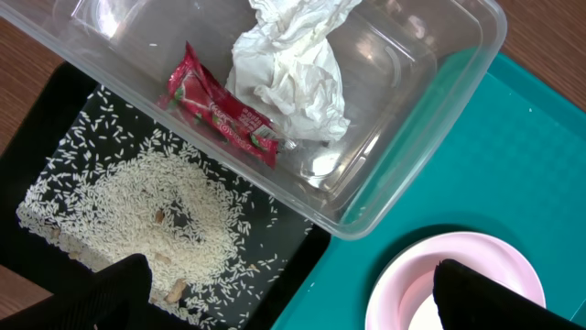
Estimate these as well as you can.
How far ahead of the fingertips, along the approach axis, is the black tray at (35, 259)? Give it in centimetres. Still 14.5 centimetres.
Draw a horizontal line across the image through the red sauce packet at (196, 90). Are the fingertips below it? Yes.
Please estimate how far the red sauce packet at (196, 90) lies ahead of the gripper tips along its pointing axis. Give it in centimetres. 18.6 centimetres along the approach axis.
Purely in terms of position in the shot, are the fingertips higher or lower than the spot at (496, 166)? The fingertips are lower in the shot.
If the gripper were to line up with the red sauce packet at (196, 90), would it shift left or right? Left, judging by the image.
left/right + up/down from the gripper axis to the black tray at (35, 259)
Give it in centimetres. Move the gripper 25.1 centimetres left and 13.6 centimetres down.
